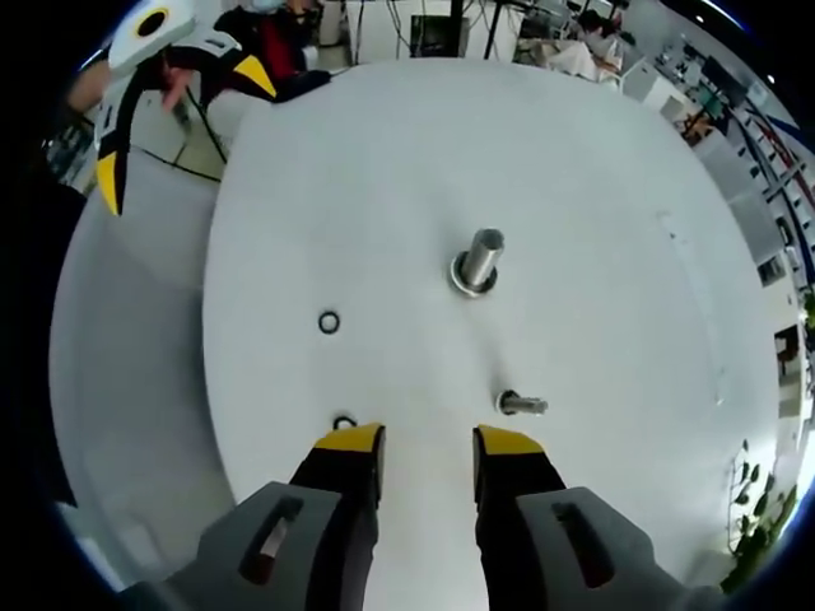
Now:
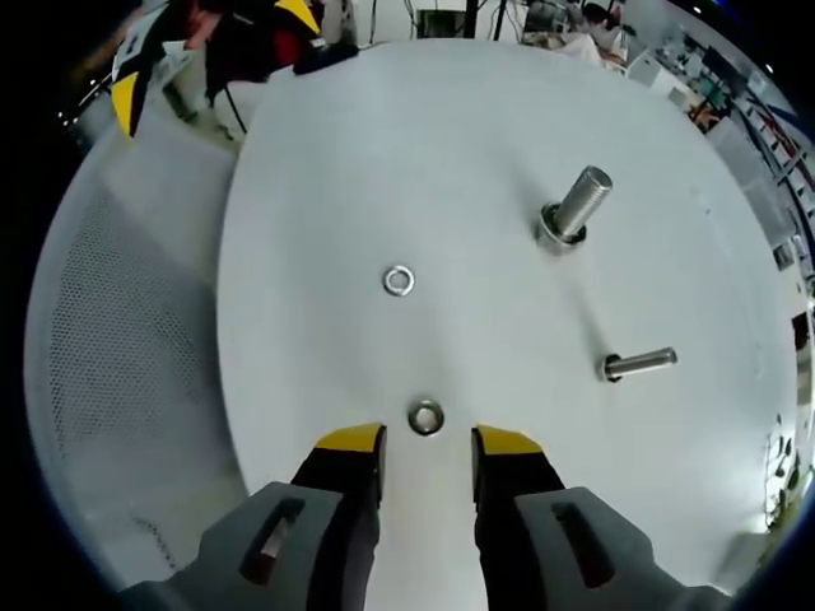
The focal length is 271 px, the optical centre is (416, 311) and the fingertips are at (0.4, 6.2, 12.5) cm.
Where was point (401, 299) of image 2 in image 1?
[331, 337]
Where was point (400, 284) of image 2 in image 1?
[331, 325]
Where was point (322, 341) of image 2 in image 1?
[276, 367]
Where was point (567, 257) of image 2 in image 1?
[476, 302]
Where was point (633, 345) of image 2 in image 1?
[531, 384]
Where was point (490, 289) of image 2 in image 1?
[401, 331]
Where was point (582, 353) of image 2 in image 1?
[481, 387]
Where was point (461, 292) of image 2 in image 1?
[377, 333]
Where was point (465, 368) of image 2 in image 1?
[377, 393]
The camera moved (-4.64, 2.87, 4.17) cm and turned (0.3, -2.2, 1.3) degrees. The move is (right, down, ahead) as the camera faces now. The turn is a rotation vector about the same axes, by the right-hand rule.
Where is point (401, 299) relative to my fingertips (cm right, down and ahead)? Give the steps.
Same point in image 1: (331, 337)
Lens distortion: too large to triangulate
Estimated depth ≈ 15.2 cm
Right of the camera = (x − centre x) × depth ÷ focal length = (401 − 416) × 15.2 ÷ 271 = -0.8 cm
Down from the camera = (y − centre y) × depth ÷ focal length = (299 − 311) × 15.2 ÷ 271 = -0.7 cm
From the fingertips = (right, down, depth) − fingertips = (-0.8, -0.7, 15.2) − (0.4, 6.2, 12.5) = (-1.2, -6.9, 2.7) cm
Would the fingertips close on that exact spot? no
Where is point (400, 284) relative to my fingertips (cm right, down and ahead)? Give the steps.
Same point in image 1: (331, 325)
Lens distortion: too large to triangulate
Estimated depth ≈ 15.5 cm
Right of the camera = (x − centre x) × depth ÷ focal length = (400 − 416) × 15.5 ÷ 271 = -0.9 cm
Down from the camera = (y − centre y) × depth ÷ focal length = (284 − 311) × 15.5 ÷ 271 = -1.5 cm
From the fingertips = (right, down, depth) − fingertips = (-0.9, -1.5, 15.5) − (0.4, 6.2, 12.5) = (-1.3, -7.7, 3.0) cm
Would the fingertips close on that exact spot? no
